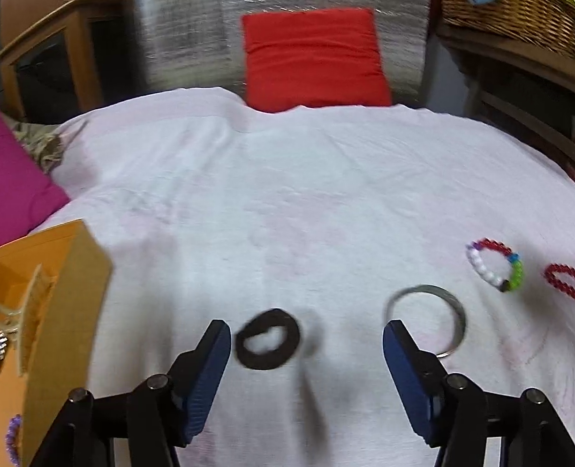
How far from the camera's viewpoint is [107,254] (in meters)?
0.27

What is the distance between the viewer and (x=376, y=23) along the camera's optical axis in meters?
0.73

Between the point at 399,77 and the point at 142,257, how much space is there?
0.98 m

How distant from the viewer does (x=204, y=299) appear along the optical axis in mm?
223

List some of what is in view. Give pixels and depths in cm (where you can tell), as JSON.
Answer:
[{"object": "red cushion", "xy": [312, 61], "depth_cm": 68.6}, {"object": "multicoloured bead bracelet", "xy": [496, 265]}, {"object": "red bead bracelet", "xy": [566, 281]}, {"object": "orange box", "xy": [66, 305], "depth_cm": 16.6}, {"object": "silver bangle", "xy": [428, 321]}, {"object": "wicker basket", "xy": [511, 9]}]

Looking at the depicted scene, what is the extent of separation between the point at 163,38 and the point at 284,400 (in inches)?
41.51

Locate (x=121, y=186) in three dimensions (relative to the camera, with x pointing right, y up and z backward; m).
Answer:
(-0.266, 0.078, -0.404)

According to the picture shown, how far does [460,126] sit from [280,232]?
52.0cm

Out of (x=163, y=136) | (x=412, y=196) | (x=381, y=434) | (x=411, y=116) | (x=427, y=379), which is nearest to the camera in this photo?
(x=427, y=379)

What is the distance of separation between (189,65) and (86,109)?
1.227 feet

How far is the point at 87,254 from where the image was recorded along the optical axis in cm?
20.9

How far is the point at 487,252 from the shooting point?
0.756 feet

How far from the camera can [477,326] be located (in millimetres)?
176

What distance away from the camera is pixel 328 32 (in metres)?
0.69

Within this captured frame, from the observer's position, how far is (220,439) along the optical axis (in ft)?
0.46

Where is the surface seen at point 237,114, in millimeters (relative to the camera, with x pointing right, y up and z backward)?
(-103, 242, -543)

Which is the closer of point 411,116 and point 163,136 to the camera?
point 163,136

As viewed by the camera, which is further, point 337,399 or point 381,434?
point 337,399
